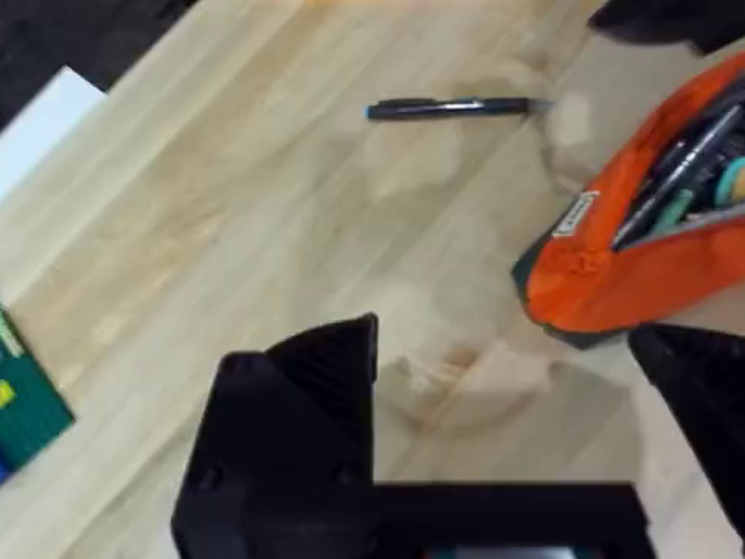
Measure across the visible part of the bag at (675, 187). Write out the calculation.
Real size ≈ 11.0 cm
Edges: (638, 130), (738, 281)
Apparent size = √((738 − 638)² + (281 − 130)²) = 181 px
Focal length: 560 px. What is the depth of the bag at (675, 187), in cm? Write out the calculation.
Distance = focal length × real size ÷ apparent size = 560 × 11.0 ÷ 181 = 34.0 cm
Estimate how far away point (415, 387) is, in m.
0.402
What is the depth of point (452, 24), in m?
0.481
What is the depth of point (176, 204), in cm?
46.8
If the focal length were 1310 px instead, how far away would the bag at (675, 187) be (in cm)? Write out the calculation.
Distance = focal length × real size ÷ apparent size = 1310 × 11.0 ÷ 181 = 79.6 cm
